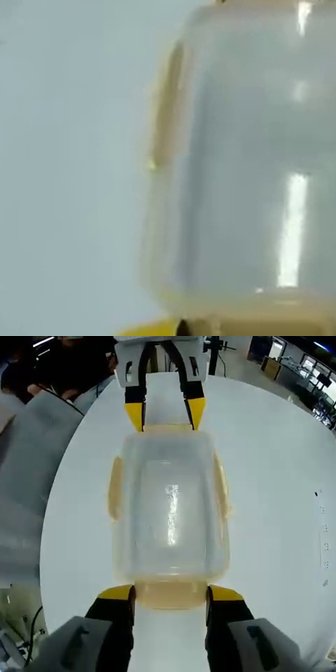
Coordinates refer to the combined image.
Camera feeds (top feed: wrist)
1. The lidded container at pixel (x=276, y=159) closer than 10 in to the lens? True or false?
True.
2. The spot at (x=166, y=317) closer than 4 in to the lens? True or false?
False.
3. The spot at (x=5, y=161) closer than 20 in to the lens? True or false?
True.
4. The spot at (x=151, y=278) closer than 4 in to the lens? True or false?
False.
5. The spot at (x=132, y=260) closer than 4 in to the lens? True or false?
False.
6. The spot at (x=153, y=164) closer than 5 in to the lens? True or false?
False.
